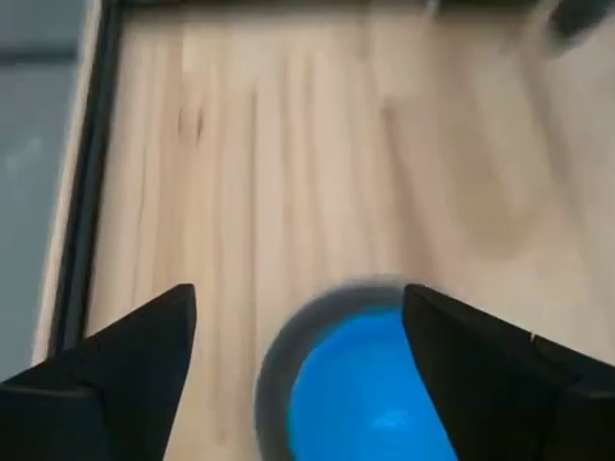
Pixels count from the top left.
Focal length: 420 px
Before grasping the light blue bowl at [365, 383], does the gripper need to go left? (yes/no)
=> no
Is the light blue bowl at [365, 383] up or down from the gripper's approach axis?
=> down
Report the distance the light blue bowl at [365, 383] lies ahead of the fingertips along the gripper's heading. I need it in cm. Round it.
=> about 12 cm
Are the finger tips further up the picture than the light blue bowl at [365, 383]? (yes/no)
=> yes
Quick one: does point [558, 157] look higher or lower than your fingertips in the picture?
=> higher
